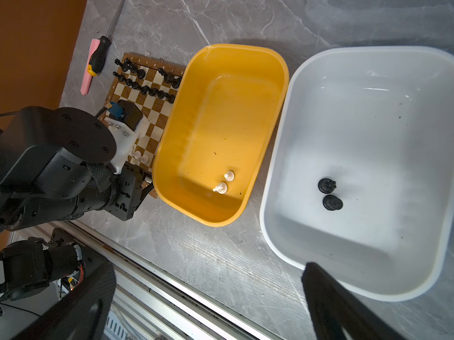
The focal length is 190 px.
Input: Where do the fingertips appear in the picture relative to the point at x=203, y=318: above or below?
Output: above
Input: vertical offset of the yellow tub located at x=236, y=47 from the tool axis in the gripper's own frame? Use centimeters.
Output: 9.9 centimeters up
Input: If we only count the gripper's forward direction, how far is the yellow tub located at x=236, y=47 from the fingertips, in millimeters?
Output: roughly 264 millimeters
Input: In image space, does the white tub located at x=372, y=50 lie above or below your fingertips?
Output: above
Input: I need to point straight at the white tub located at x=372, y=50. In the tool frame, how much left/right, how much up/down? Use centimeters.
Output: 18.6 centimeters to the right and 9.4 centimeters up
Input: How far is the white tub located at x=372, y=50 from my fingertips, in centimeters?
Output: roughly 27.6 centimeters
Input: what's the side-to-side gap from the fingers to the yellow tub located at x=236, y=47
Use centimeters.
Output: 4.6 centimeters to the right
